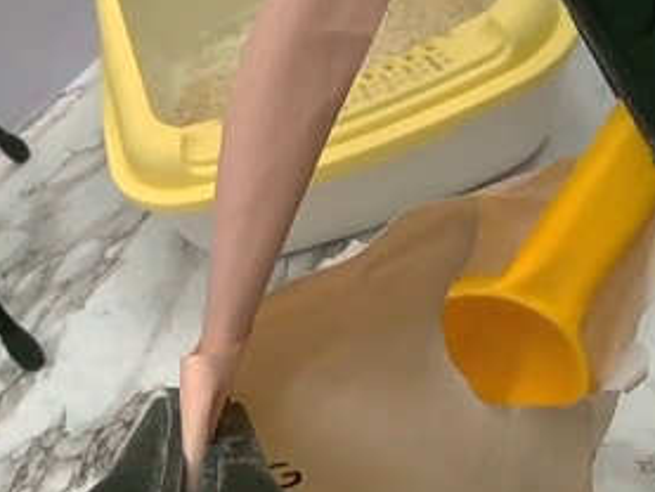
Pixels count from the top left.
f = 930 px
Input: how far away is the spot at pixel x=381, y=301 from the camera in this shot
Output: approx. 0.18 m
Input: Using depth, how far is the spot at pixel x=381, y=301 from the spot at pixel x=247, y=209?
Output: approx. 0.07 m
Input: In this image, is the spot at pixel x=5, y=228 over 0.3 m away from the camera? (yes/no)
Output: yes
Input: depth from camera for the spot at pixel x=247, y=209
Output: approx. 0.12 m
Input: Distance of the spot at pixel x=426, y=24 from the lens?
Output: approx. 0.69 m
Input: Estimate depth: the spot at pixel x=74, y=273.
Output: approx. 0.61 m
Input: Distance of the spot at pixel x=653, y=98 from camera < 0.4 m? (yes/no)
Output: yes
